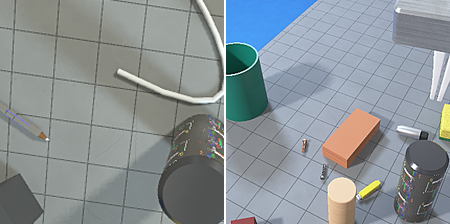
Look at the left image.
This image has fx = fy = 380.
Q: Kindly provide the distance between point (191, 20) and the can located at (198, 175). Reply in plain English.
A: That's roughly 6.7 in.
Q: Of the can located at (198, 175) and point (32, 37), which has the smaller depth? Reply in plain English.
A: The can located at (198, 175), I think.
Q: Find the real distance, not the image one, between point (154, 158) and point (120, 121). Reply in plain English.
A: It comes to 2.0 in.
Q: What's the distance from my viewpoint to point (154, 158)? Reply in plain English.
A: About 15.4 in.
Q: What is the depth value of point (34, 18)? Reply in plain English.
A: 15.4 in or so.
Q: how far is it point (34, 18) to point (32, 37)
Reply in plain English.
A: 0.7 in or so.
Q: Give the 3D distance separating point (172, 223) and point (124, 2). Reply in plain English.
A: About 9.1 in, straight-line.
